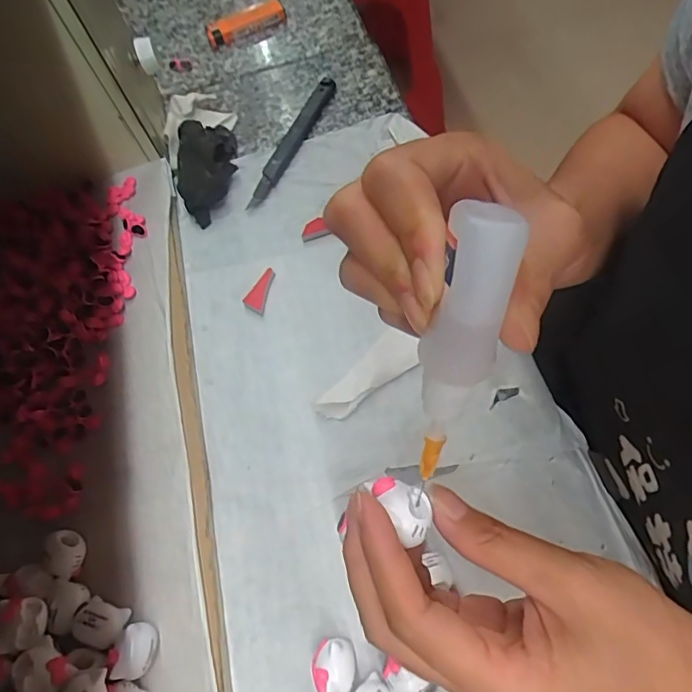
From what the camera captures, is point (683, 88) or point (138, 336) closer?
point (683, 88)

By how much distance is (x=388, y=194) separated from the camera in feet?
0.488

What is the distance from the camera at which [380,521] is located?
0.559ft

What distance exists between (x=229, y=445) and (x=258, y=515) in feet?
0.157

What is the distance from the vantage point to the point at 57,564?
0.292 meters

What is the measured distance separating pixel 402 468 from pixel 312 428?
62 millimetres

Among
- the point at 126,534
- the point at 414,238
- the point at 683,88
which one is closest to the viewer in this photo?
the point at 414,238

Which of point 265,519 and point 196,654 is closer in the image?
point 196,654

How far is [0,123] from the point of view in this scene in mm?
405

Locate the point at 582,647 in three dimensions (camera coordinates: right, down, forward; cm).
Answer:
(7.0, 9.0, 15.9)

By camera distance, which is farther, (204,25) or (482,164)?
(204,25)

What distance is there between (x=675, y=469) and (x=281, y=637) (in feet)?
0.703

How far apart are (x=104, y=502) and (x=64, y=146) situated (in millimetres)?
274

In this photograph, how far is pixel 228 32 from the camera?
52.8 cm

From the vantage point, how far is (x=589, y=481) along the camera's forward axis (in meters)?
0.309

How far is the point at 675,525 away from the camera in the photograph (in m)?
0.245

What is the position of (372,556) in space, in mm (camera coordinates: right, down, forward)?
(8, 65, 166)

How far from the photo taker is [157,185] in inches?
16.96

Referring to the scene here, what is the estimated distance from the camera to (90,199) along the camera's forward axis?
0.417 m

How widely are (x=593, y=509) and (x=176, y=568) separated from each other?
9.28 inches

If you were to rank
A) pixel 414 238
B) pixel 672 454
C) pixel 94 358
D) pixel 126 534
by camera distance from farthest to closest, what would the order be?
pixel 94 358 → pixel 126 534 → pixel 672 454 → pixel 414 238

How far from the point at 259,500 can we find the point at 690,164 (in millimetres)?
273

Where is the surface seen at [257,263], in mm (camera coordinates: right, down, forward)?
(-66, -61, 400)
